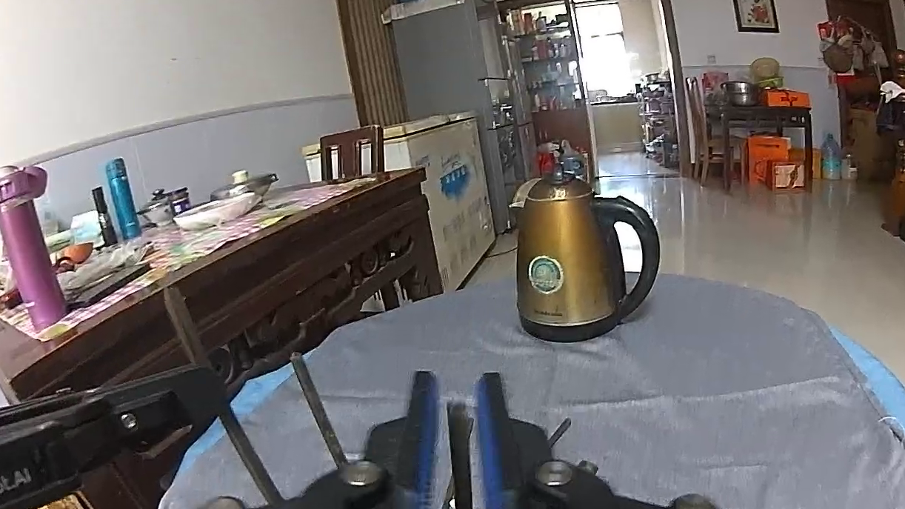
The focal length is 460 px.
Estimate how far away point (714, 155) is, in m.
3.734
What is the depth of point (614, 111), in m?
4.564
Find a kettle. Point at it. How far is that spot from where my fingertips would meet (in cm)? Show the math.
Where the fingertips would meet: pixel (454, 392), depth ~ 12.9 cm
Kettle: pixel (572, 297), depth ~ 58.9 cm
Ahead = object depth - fingertip depth = 58.9 - 12.9 = 46.0 cm
Right of the fingertips ~ 16.0 cm
Down from the fingertips ~ 0.5 cm
Straight-line distance = sqrt(ahead**2 + right**2 + down**2) = sqrt(46.0**2 + 16.0**2 + 0.5**2) = 48.7 cm
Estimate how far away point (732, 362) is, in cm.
47.4
